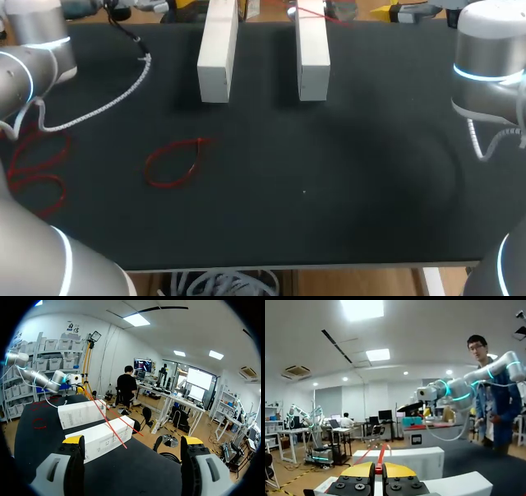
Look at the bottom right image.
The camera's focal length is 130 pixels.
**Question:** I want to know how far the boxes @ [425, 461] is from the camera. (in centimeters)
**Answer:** ~33.3 cm

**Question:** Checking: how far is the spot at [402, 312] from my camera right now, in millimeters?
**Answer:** ~1831 mm

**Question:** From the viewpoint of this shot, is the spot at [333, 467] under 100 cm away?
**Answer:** no

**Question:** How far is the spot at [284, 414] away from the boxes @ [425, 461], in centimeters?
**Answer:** ~540.0 cm

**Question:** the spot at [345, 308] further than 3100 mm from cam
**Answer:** no

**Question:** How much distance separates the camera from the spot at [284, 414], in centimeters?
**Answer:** ~351.2 cm

